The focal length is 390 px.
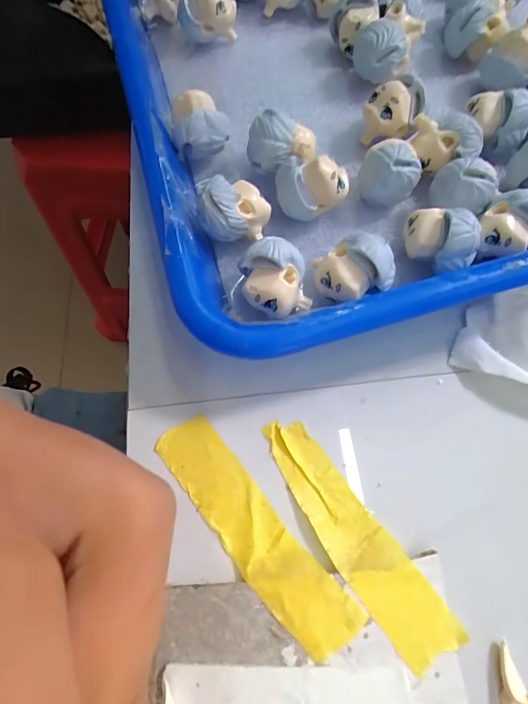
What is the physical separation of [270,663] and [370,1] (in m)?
0.272

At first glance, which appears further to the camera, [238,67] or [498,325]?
[238,67]

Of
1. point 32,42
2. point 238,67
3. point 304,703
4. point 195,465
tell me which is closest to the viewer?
point 304,703

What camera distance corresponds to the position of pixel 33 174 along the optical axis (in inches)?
22.66

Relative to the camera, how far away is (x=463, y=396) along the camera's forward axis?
0.481ft

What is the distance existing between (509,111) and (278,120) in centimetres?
9.7

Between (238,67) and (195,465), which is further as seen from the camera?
(238,67)

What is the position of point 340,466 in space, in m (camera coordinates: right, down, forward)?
(0.027, 0.040, 0.138)

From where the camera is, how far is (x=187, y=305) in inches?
5.17

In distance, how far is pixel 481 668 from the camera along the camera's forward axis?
11.7 cm

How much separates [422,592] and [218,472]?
7.4 centimetres

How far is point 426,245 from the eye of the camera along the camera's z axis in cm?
14.4

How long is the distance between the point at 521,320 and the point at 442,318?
27mm

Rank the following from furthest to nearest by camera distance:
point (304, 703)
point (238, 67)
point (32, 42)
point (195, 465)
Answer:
1. point (32, 42)
2. point (238, 67)
3. point (195, 465)
4. point (304, 703)

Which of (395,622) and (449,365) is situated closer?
(395,622)

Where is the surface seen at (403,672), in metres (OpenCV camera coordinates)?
(0.040, 0.092, 0.113)

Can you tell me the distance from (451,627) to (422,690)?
19mm

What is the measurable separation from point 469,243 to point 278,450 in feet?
0.324

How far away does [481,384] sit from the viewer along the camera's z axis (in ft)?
0.478

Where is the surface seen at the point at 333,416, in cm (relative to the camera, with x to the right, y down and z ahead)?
(2.6, 2.4, 14.5)

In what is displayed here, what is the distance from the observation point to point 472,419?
144 mm

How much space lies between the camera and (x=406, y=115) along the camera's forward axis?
0.166 metres

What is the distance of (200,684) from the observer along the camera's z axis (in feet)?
0.365
